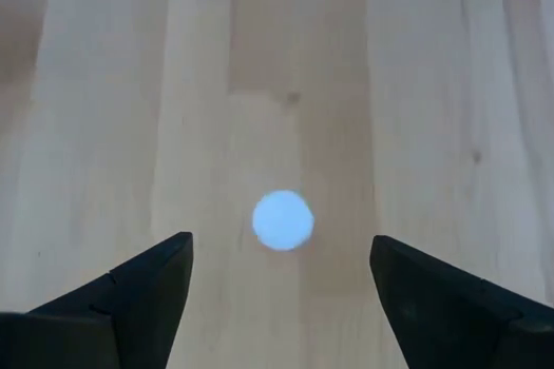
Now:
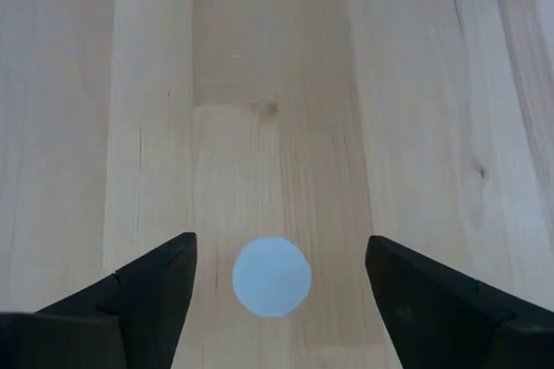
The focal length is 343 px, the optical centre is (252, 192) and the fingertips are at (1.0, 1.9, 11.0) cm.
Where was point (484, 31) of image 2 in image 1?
[489, 30]
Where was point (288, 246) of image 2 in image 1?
[297, 202]
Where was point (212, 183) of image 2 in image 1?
[241, 161]
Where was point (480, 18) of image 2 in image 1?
[485, 17]
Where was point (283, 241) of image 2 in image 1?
[293, 195]
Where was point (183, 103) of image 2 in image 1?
[220, 94]
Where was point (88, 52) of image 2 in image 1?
[146, 50]
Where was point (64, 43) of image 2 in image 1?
[129, 43]
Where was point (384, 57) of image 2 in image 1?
[394, 53]
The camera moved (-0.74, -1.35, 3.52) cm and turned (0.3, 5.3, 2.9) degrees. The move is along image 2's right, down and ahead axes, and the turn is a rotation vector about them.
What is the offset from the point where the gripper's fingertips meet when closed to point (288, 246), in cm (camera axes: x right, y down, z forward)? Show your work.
Same point in image 1: (297, 202)
Lens distortion: small
Corrected for the turn = (297, 202) rotated by (-0.3, -5.3, -2.9) degrees = (266, 202)
Disparity in y = 202 - 246 = -44 px
Pixels from centre = 202 - 192 = 10 px
Depth = (focal length * move down - pixels from centre * move ahead) / disparity = (343 * (-1.35) - 10 * 3.52) / (-44) = (-463.05 - 35.2) / (-44) = -498.25 / (-44) = 11.3 cm
Right of the camera = (x - centre x) * depth / focal length = (288 - 252) * 11.3 / 343 = 1.2 cm
Down from the camera = (y - centre y) * depth / focal length = (246 - 192) * 11.3 / 343 = 1.8 cm
Offset = (right, down, depth) - fingertips = (1.2, 1.8, 11.3) - (1.0, 1.9, 11.0) = (0.2, -0.1, 0.3) cm
Would closing now pinch that exact spot? yes
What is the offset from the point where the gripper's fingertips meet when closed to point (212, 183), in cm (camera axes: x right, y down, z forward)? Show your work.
Same point in image 1: (241, 161)
Lens distortion: small
Corrected for the turn = (241, 161) rotated by (-0.3, -5.3, -2.9) degrees = (208, 164)
Disparity in y = 164 - 183 = -19 px
Pixels from centre = 164 - 192 = -28 px
Depth = (focal length * move down - pixels from centre * move ahead) / disparity = (343 * (-1.35) - (-28) * 3.52) / (-19) = (-463.05 - (-98.56)) / (-19) = -364.49 / (-19) = 19.2 cm
Right of the camera = (x - centre x) * depth / focal length = (212 - 252) * 19.2 / 343 = -2.2 cm
Down from the camera = (y - centre y) * depth / focal length = (183 - 192) * 19.2 / 343 = -0.5 cm
Offset = (right, down, depth) - fingertips = (-2.2, -0.5, 19.2) - (1.0, 1.9, 11.0) = (-3.2, -2.4, 8.2) cm
Would closing now pinch that exact spot? no
